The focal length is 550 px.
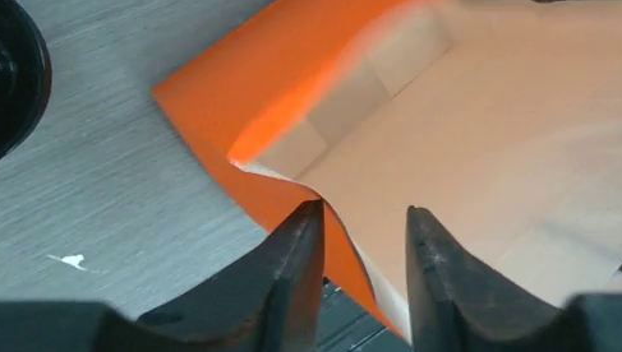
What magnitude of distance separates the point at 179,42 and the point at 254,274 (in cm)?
30.1

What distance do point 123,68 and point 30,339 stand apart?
0.347m

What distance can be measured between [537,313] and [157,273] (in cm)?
33.9

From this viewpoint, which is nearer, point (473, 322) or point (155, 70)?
point (473, 322)

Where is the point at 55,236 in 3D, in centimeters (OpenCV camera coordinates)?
(-15.6, 3.7, 36.0)

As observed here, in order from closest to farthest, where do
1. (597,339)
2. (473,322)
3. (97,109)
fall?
(597,339) < (473,322) < (97,109)

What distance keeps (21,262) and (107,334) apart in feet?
1.179

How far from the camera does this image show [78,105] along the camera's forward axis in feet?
1.156

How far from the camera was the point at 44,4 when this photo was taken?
338mm

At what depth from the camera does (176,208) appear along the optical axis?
0.382m

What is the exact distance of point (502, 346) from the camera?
0.043 metres

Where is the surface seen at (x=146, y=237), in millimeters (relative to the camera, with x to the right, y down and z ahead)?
(-106, 40, 378)

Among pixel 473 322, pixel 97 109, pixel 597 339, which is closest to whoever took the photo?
pixel 597 339

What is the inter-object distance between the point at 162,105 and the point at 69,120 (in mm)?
61

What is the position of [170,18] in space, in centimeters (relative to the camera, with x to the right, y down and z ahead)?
(-8.9, -10.2, 36.2)

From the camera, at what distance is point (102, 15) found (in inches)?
13.73

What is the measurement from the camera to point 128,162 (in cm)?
36.7

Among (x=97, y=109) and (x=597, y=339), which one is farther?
(x=97, y=109)

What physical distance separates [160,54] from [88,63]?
42 mm

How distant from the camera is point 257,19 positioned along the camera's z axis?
1.193 feet

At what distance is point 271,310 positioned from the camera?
79 mm

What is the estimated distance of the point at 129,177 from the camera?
0.368 metres

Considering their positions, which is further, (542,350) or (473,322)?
(473,322)
